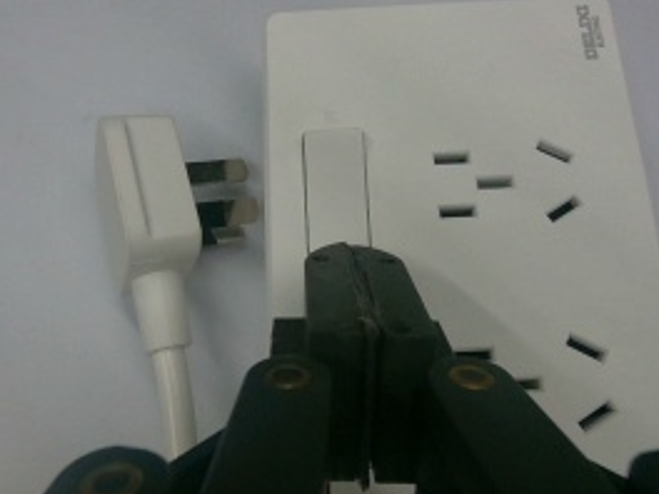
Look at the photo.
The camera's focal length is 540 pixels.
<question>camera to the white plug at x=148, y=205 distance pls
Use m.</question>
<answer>0.112 m</answer>
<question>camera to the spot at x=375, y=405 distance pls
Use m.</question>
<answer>0.075 m</answer>
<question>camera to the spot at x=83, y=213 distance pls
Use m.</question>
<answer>0.150 m</answer>
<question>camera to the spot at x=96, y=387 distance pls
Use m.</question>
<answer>0.136 m</answer>
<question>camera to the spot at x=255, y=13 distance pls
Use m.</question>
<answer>0.168 m</answer>
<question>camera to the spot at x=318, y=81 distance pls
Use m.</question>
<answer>0.133 m</answer>
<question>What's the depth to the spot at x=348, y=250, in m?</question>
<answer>0.104 m</answer>
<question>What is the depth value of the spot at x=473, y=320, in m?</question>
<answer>0.115 m</answer>
